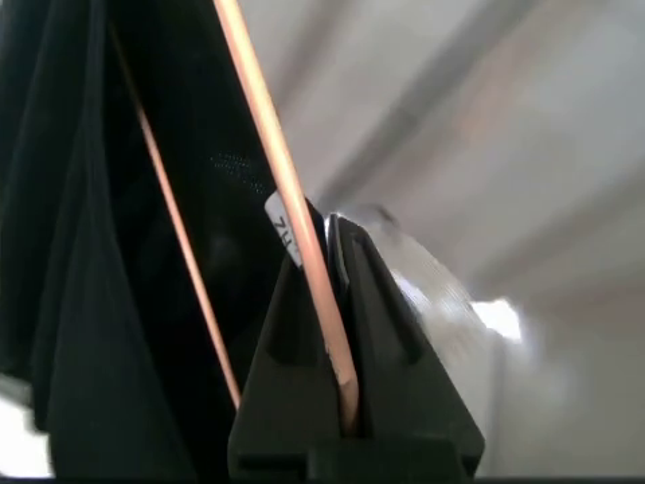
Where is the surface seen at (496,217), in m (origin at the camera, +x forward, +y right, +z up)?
(1.125, 0.434, 0.062)

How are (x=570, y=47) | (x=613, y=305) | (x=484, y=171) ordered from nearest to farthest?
(x=570, y=47), (x=484, y=171), (x=613, y=305)

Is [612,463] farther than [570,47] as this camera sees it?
Yes

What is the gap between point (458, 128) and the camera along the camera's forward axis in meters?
1.00

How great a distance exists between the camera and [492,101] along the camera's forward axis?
36.62 inches

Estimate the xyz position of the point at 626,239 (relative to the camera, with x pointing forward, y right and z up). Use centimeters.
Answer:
(106.9, 71.7, 0.5)

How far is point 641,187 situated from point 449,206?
1.310ft

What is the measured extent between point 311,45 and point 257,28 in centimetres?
13.3

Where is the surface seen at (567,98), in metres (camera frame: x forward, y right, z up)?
(0.868, 0.472, 0.277)

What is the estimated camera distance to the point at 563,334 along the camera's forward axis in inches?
56.64

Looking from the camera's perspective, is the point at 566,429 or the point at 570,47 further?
the point at 566,429

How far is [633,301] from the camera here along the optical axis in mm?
1298

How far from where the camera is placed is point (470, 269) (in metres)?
1.29

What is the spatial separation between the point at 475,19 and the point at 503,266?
66.9 centimetres

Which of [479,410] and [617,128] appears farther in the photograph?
[479,410]

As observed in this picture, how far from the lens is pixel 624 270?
1154 millimetres

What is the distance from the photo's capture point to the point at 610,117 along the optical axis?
863mm

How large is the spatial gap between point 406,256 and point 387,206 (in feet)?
0.90

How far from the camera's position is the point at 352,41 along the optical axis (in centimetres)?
97.4

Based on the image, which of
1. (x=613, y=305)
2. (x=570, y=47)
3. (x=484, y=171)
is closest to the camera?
(x=570, y=47)

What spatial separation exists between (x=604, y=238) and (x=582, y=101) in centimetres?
38.8

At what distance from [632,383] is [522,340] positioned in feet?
1.36

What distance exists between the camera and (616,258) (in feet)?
3.69
